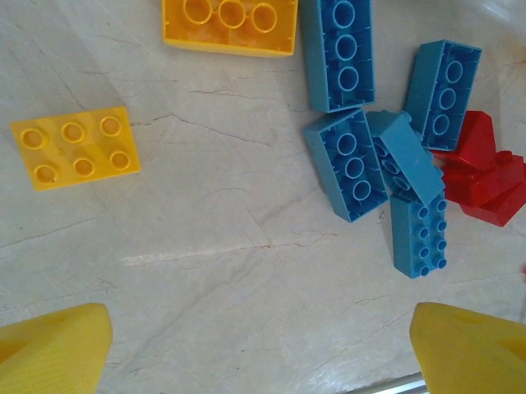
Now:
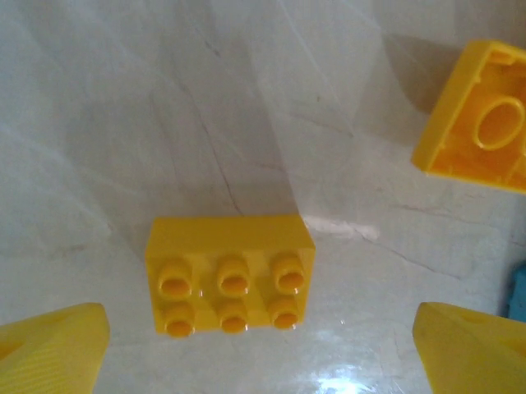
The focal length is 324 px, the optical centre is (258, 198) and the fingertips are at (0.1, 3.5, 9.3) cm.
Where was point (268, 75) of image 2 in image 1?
[72, 13]
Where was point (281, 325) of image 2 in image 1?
[118, 164]
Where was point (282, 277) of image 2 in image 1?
[103, 122]
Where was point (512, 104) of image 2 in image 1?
out of view
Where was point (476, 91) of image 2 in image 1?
out of view
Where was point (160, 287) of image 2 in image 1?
[22, 140]
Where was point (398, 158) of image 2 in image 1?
[177, 55]
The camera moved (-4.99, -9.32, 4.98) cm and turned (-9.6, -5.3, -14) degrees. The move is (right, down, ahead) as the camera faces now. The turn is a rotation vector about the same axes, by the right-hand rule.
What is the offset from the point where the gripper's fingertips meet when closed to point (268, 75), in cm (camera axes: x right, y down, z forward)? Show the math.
Match in image 1: (72, 13)
Lens distortion: small
Corrected for the turn = (72, 13) rotated by (9.6, 5.3, 14) degrees = (149, -98)
Shift in y = -98 − 75 = -173 px
Pixels from centre = -98 − 198 = -296 px
Depth = (focal length × move down − pixels from centre × move ahead) ÷ shift = (324 × (-9.32) − (-296) × 4.98) ÷ (-173) = (-3019.68 − (-1474.08)) ÷ (-173) = -1545.6 ÷ (-173) = 8.9 cm
Right of the camera = (x − centre x) × depth ÷ focal length = (268 − 258) × 8.9 ÷ 324 = 0.3 cm
Down from the camera = (y − centre y) × depth ÷ focal length = (75 − 198) × 8.9 ÷ 324 = -3.4 cm
From the fingertips = (right, down, depth) − fingertips = (0.3, -3.4, 8.9) − (0.1, 3.5, 9.3) = (0.2, -6.9, -0.4) cm
Is that point where the fingertips would close? no
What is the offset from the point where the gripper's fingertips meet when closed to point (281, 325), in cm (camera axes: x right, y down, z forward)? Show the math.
Match in image 1: (118, 164)
Lens distortion: small
Corrected for the turn = (118, 164) rotated by (9.6, 5.3, 14) degrees = (166, 80)
Shift in y = 80 − 325 = -245 px
Pixels from centre = 80 − 198 = -118 px
Depth = (focal length × move down − pixels from centre × move ahead) ÷ shift = (324 × (-9.32) − (-118) × 4.98) ÷ (-245) = (-3019.68 − (-587.64)) ÷ (-245) = -2432.04 ÷ (-245) = 9.9 cm
Right of the camera = (x − centre x) × depth ÷ focal length = (281 − 258) × 9.9 ÷ 324 = 0.7 cm
Down from the camera = (y − centre y) × depth ÷ focal length = (325 − 198) × 9.9 ÷ 324 = 3.9 cm
From the fingertips = (right, down, depth) − fingertips = (0.7, 3.9, 9.9) − (0.1, 3.5, 9.3) = (0.6, 0.4, 0.6) cm
Is that point where the fingertips would close? yes
